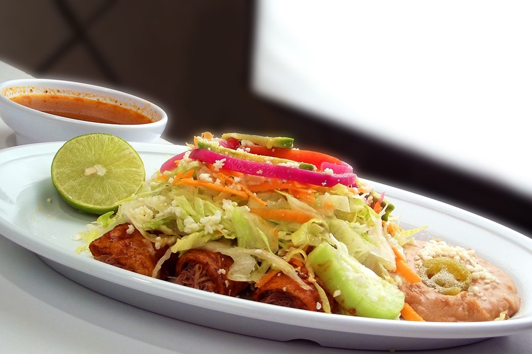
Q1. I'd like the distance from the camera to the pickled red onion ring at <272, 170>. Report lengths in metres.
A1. 0.398 m.

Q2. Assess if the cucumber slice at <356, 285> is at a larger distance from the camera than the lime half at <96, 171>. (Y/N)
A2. N

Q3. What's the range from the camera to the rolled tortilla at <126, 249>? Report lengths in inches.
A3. Roughly 14.7 in from the viewpoint.

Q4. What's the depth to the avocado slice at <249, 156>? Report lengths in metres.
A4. 0.406 m from the camera.

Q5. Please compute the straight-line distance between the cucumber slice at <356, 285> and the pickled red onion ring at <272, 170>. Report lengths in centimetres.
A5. Around 7.3 cm, point to point.

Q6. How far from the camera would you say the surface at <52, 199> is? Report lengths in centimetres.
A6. Maybe 42.3 cm.

